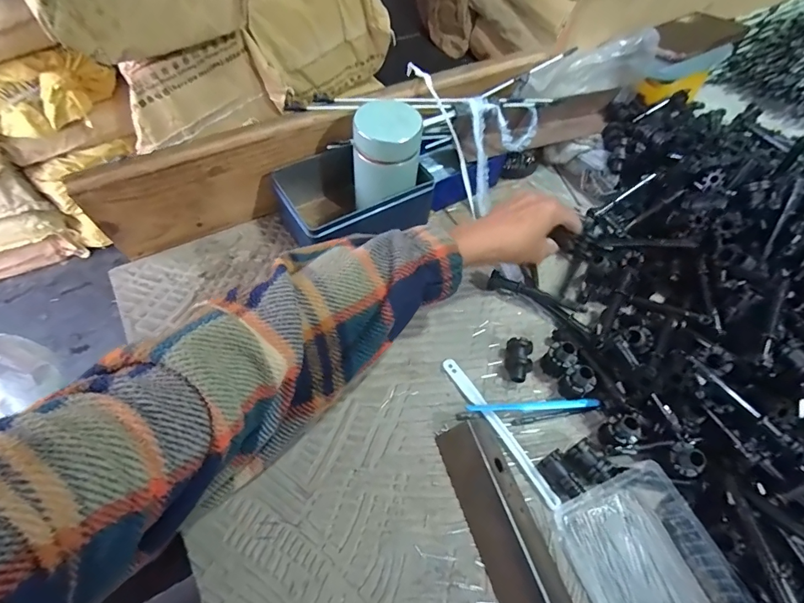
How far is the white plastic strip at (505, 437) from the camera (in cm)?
34.8
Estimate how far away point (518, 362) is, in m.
0.36
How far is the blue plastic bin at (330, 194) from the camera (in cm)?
44.3
